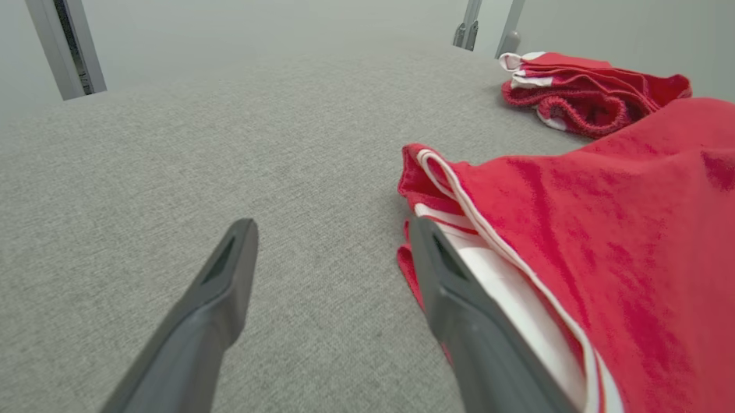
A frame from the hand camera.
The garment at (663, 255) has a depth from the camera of 17 cm.
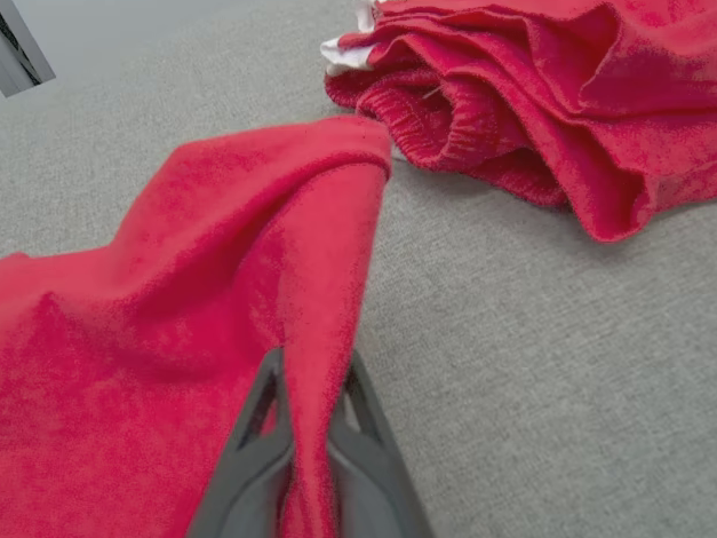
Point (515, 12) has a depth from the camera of 18 cm.
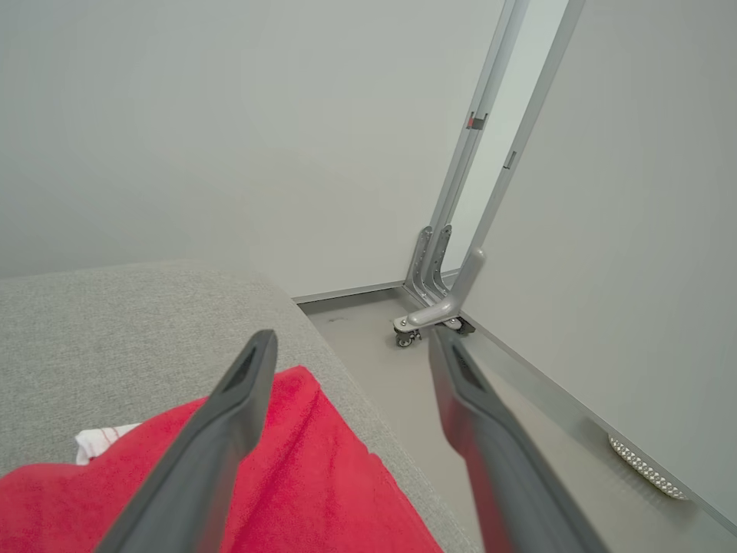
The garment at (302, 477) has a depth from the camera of 18 cm.
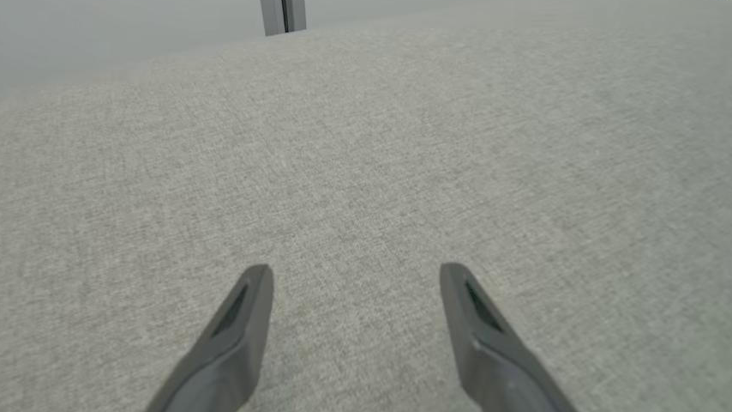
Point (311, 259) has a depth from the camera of 14 cm.
